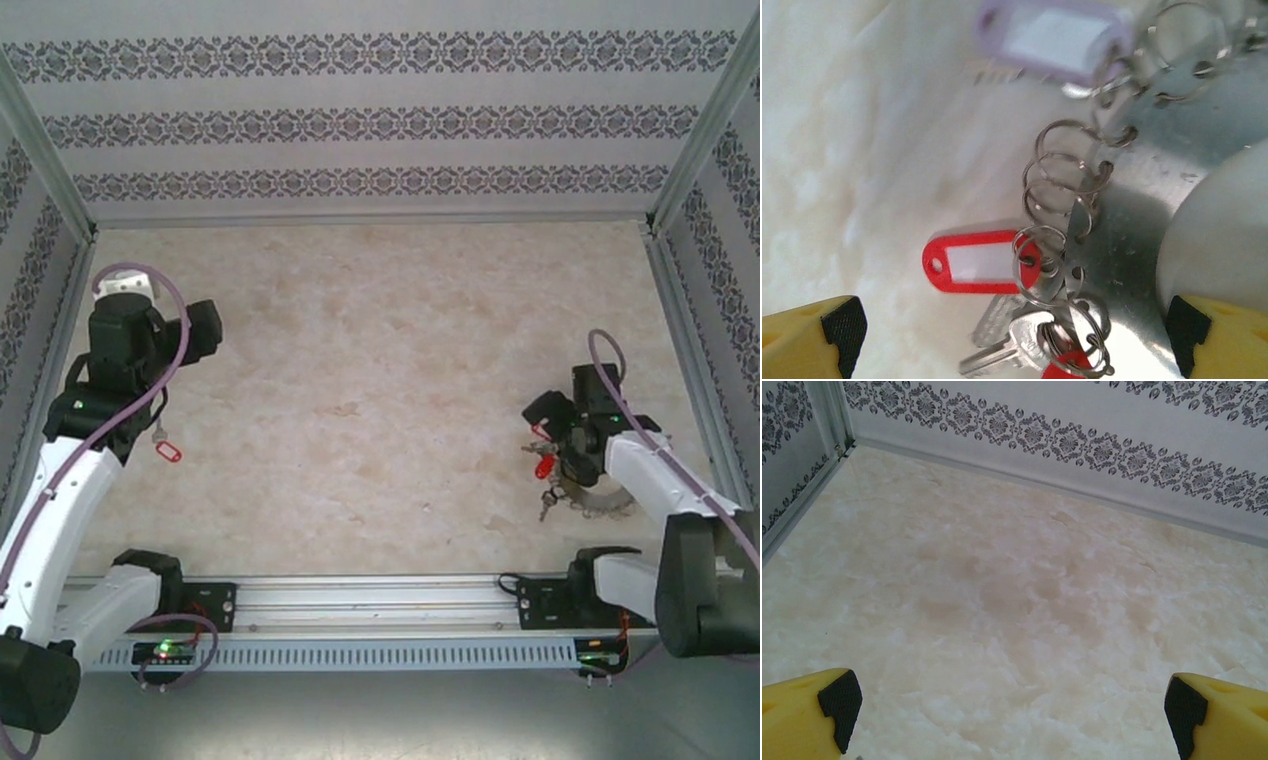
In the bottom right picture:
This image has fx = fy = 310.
[request] What distance is the point at x=951, y=475 from the camera at?
[reply] 52.3 cm.
[request] What's the range from the camera to the point at x=1104, y=527?
[reply] 51.8 cm.
[request] Now find how far the bare marbled table at x=1015, y=578 is from the point at x=945, y=635.
[reply] 12.4 cm.
[request] How far apart, point to point, are the point at x=1258, y=595 and the point at x=1089, y=541?
[reply] 28.8 cm.
